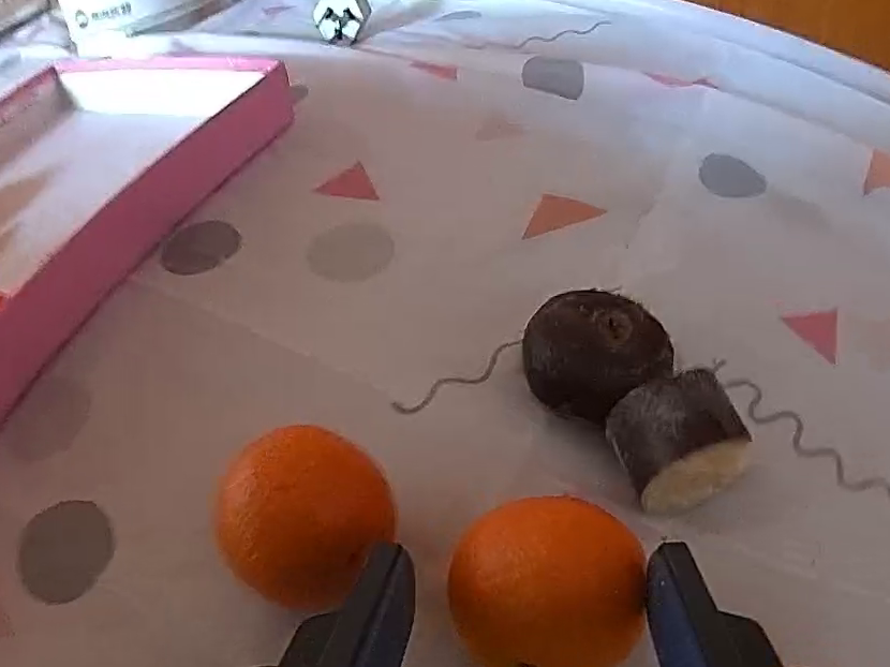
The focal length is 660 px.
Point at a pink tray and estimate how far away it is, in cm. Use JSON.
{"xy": [92, 160], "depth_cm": 25.1}
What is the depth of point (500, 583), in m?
0.111
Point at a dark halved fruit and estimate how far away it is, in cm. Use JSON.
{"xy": [593, 344], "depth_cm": 17.2}
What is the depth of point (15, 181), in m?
0.242
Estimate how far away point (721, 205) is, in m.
0.252
